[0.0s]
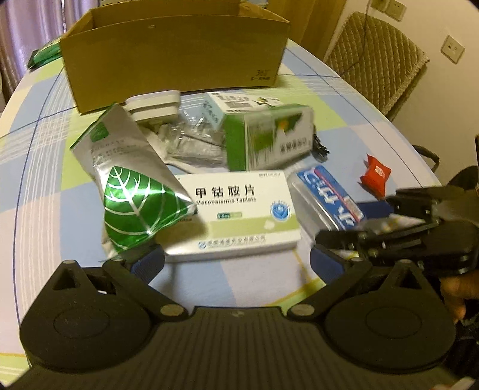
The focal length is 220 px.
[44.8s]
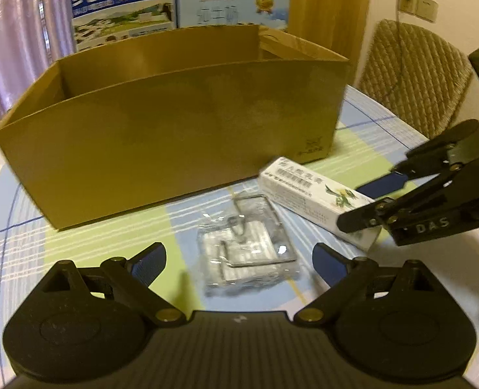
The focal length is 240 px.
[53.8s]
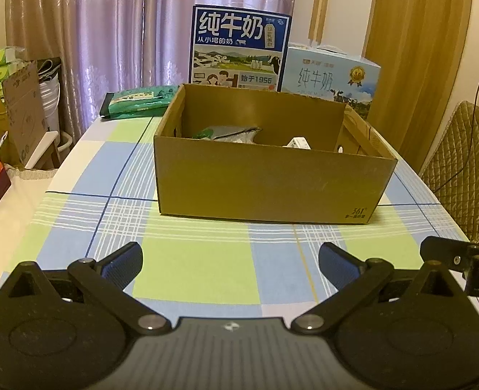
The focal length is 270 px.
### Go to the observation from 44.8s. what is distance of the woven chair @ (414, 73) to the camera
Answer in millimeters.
600 millimetres

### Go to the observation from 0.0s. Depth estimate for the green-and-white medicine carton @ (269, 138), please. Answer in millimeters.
217 millimetres

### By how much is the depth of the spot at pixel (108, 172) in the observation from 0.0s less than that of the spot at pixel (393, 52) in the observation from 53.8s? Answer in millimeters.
543 millimetres

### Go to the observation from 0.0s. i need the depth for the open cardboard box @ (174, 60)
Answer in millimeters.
263 millimetres

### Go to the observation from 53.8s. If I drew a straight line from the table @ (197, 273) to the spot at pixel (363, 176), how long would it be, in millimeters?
256 millimetres

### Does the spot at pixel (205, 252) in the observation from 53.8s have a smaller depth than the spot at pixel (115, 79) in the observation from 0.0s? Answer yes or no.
no

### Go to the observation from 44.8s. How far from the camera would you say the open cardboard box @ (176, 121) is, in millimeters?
178 millimetres

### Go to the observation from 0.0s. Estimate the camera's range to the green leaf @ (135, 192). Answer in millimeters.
148 millimetres

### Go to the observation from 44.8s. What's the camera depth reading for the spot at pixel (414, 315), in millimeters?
50 millimetres

